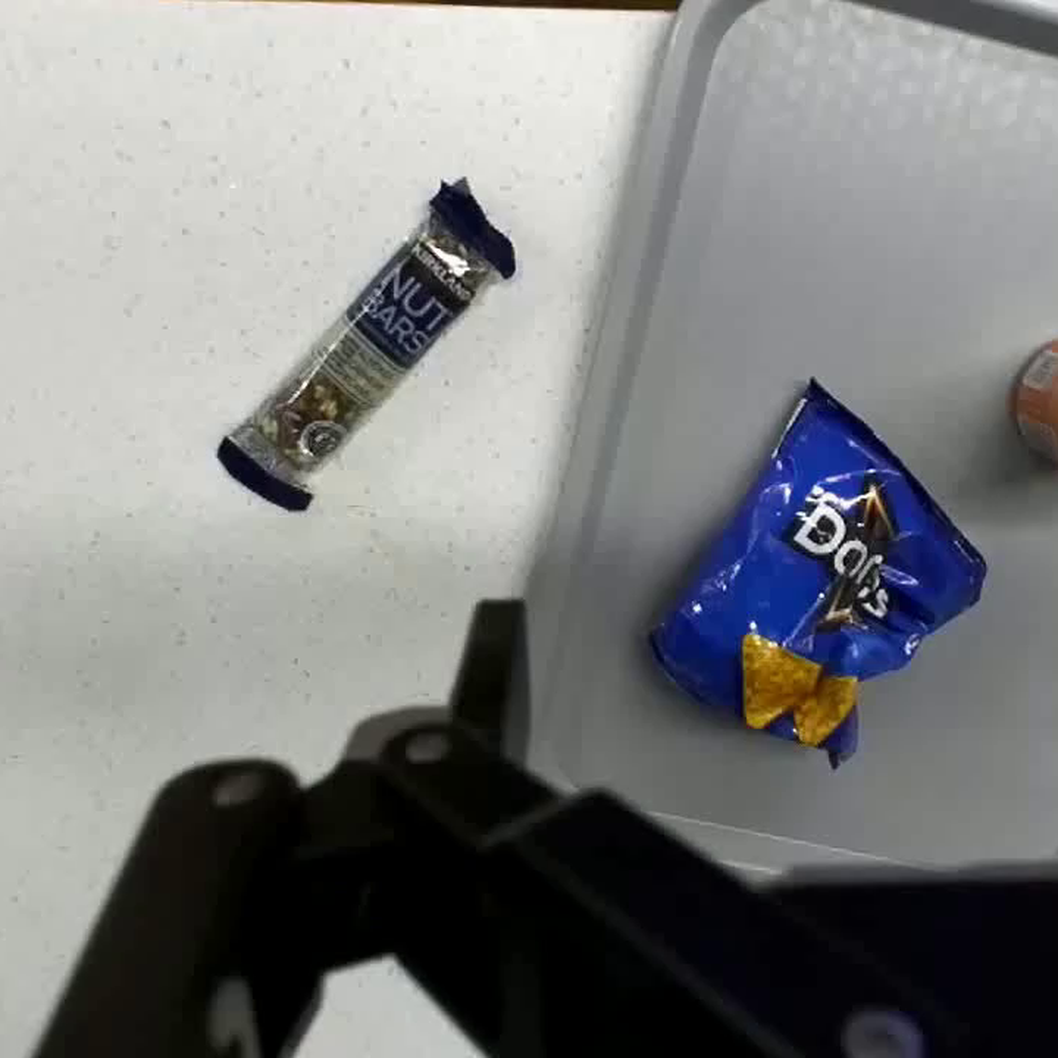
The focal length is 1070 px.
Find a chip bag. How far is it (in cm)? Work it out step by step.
Position in the image: (836, 570)
Opposite edges: (747, 723), (906, 469)
Apparent size = √((906 − 747)² + (723 − 469)²) = 300 px
Actual size ≈ 12.6 cm
Depth = focal length × actual size / apparent size = 1070 × 12.6 / 300 = 44.9 cm
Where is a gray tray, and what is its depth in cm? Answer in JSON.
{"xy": [954, 178], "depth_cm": 45.3}
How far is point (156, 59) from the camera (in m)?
0.43
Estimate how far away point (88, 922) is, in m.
0.54
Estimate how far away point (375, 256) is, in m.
0.46
